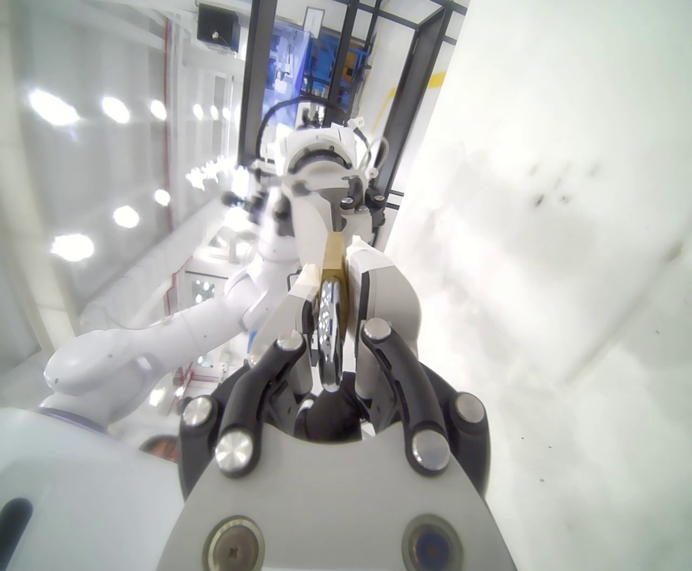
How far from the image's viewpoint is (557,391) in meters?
0.183

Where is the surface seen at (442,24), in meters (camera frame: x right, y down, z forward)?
(0.408, -0.970, 0.952)

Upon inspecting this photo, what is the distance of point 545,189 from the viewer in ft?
0.716

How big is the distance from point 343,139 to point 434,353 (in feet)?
0.922

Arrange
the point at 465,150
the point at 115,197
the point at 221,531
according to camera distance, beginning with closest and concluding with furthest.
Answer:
the point at 221,531
the point at 465,150
the point at 115,197

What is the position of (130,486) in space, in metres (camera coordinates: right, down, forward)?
(-0.209, 0.215, 0.241)

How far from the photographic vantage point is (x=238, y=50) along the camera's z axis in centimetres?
384.5

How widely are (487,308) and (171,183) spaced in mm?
5668

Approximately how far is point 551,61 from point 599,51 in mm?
51

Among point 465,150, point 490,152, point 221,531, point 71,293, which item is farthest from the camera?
point 71,293

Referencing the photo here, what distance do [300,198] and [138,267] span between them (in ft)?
17.242

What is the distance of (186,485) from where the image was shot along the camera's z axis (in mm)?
58

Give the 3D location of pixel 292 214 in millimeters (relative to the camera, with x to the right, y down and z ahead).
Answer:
(-32, -40, 181)

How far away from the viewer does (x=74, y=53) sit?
2602 mm

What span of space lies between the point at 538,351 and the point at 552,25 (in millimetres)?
307

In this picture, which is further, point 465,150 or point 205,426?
point 465,150

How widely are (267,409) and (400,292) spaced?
0.055m

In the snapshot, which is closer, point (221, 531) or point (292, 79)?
point (221, 531)

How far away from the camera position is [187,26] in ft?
12.421

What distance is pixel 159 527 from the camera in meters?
0.224

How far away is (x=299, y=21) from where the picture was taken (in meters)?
4.046

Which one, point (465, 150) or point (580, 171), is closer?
point (580, 171)

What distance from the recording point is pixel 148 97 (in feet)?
12.524
